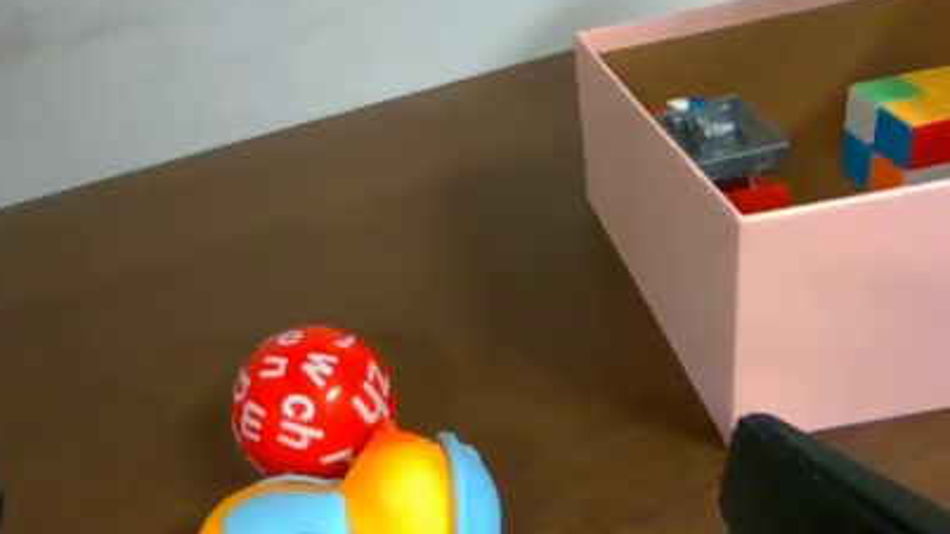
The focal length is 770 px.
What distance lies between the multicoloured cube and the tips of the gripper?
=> 361 mm
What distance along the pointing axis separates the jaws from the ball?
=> 152 mm
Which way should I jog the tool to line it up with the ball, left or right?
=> left
